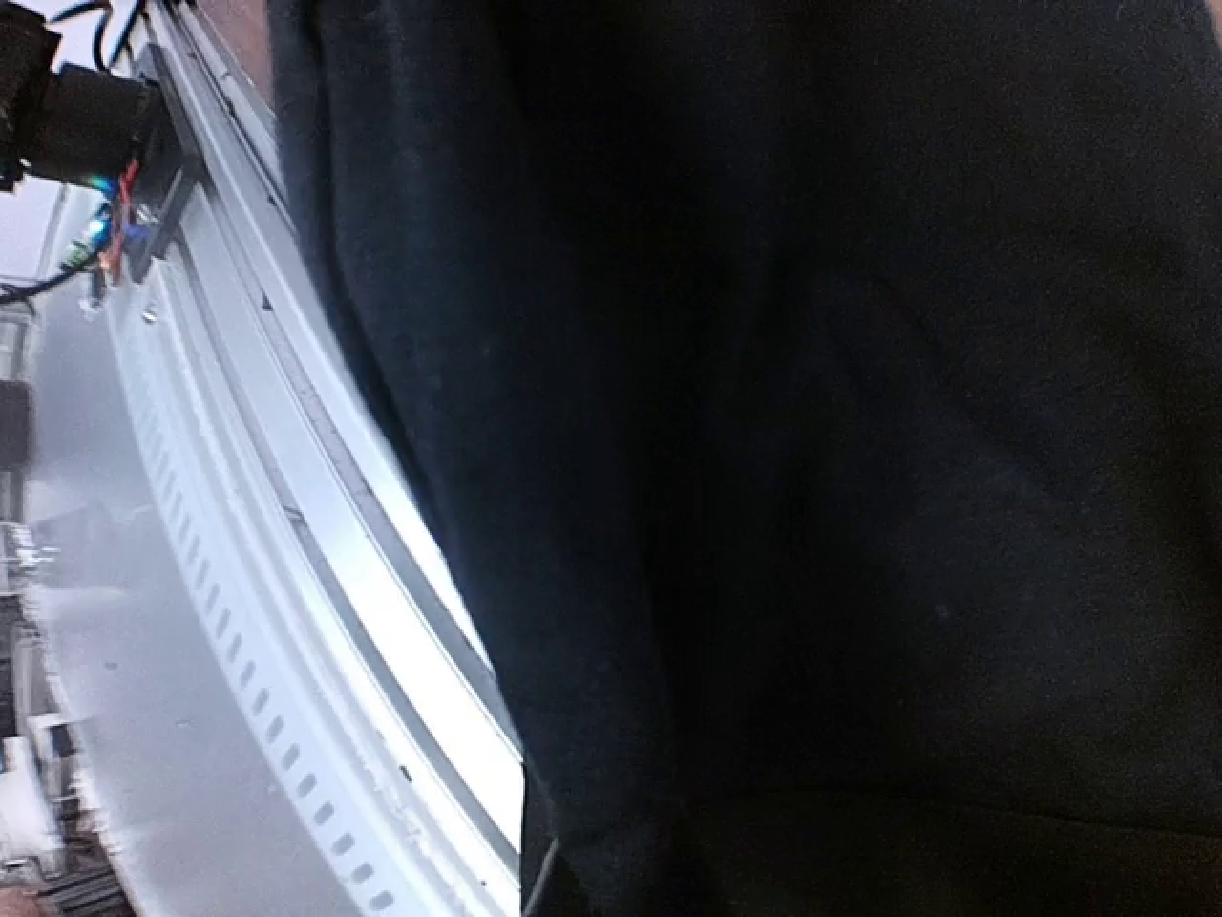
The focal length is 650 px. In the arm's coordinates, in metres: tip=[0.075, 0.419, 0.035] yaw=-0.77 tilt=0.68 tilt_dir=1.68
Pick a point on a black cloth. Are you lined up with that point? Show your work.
Black cloth: at (778, 333)
Where the gripper would land if lowered straight down: (676, 765)
Error right in the image ≈ 0.017 m
Error up in the image ≈ 0.073 m
Image right, in the arm's axes = (cos(yaw), sin(yaw)) = (cos(-0.77), sin(-0.77)) = (0.718, -0.696)
Image up, in the arm's axes = (-sin(yaw), cos(yaw)) = (0.696, 0.718)
Move = error right · image right + error up · image up = 0.017 · (0.718, -0.696) + 0.073 · (0.696, 0.718) = (0.063, 0.041) m
Target = tip + move = (0.075, 0.419) + (0.063, 0.041) = (0.138, 0.460) m
Length of the move = √(0.063² + 0.041²) = 0.075 m
Lined up (within 0.02 m)? 0.075 ≥ 0.02, so no
